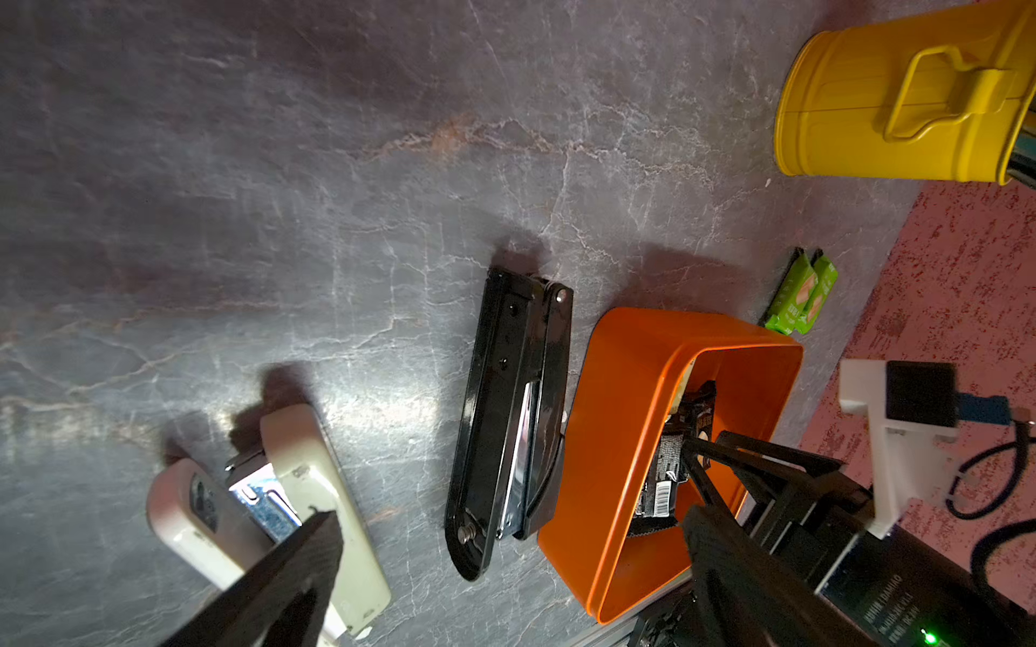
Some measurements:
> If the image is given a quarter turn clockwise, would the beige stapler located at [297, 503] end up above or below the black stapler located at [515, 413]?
above
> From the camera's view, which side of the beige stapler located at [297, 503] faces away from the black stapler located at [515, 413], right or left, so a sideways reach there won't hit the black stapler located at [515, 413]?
left
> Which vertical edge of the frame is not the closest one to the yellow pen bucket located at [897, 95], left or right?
left
